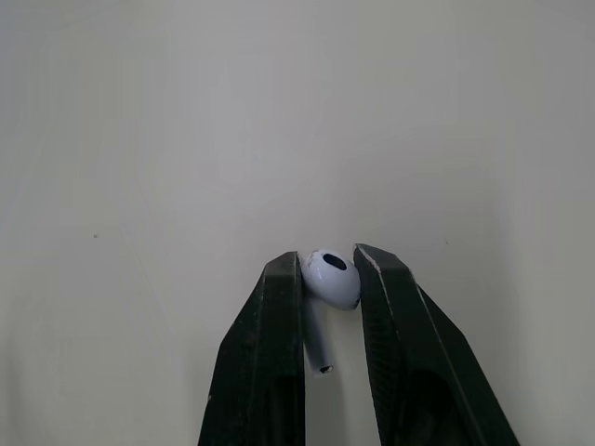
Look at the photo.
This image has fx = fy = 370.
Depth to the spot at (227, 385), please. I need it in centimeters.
It's roughly 6.0 centimeters from the lens.
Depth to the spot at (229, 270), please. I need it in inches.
Roughly 4.2 inches.
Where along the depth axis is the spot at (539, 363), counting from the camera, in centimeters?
It's roughly 10.1 centimeters from the lens.
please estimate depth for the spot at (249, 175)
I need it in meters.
About 0.111 meters.
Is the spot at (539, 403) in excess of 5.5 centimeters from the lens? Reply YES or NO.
YES
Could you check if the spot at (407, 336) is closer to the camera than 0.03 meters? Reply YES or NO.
NO
